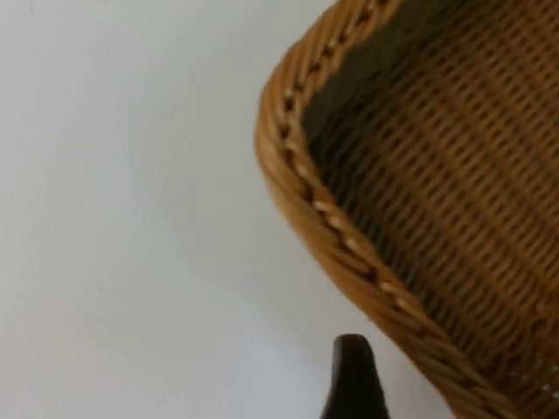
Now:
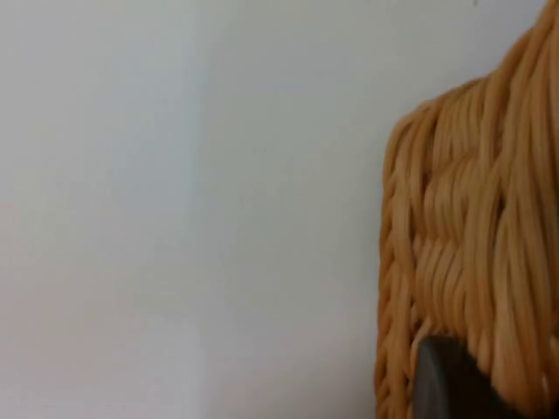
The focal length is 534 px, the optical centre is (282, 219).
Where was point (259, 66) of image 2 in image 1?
[221, 100]
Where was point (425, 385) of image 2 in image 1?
on the gripper
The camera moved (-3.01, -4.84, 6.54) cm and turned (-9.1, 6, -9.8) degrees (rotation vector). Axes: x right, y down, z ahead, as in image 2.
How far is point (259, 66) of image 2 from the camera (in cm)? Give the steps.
In image 1: (221, 100)
Lens distortion: small
Corrected for the turn = (221, 100) rotated by (9.1, -6, 9.8) degrees = (189, -10)
Shift in y = -10 - 66 = -76 px
Pixels from centre = -10 - 219 = -229 px
Depth = (focal length × move down - pixels from centre × move ahead) / shift = (534 × (-4.84) - (-229) × 6.54) / (-76) = (-2584.56 - (-1497.66)) / (-76) = -1086.9 / (-76) = 14.3 cm
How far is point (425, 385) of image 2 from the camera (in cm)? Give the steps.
In image 1: it moves with the camera, so can't triangulate
Estimated depth ≈ 9.9 cm
